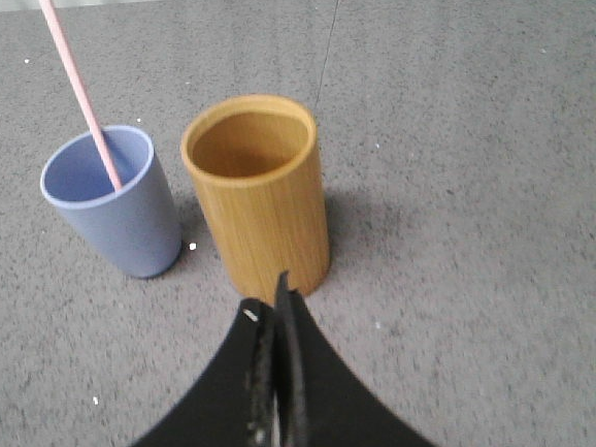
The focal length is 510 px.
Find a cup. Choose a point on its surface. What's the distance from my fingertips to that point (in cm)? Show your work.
Where the fingertips would meet: pixel (275, 336), depth ≈ 11.7 cm
Cup: pixel (129, 224), depth ≈ 34.0 cm
Forward = object depth - fingertip depth = 34.0 - 11.7 = 22.3 cm
Right of the fingertips ≈ -9.2 cm
Down from the fingertips ≈ -1.3 cm
Distance = sqrt(forward^2 + right^2 + down^2) = sqrt(22.3^2 + (-9.2)^2 + (-1.3)^2) = 24.2 cm
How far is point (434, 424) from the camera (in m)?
0.298
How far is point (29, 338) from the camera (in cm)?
38.6
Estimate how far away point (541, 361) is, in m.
0.312
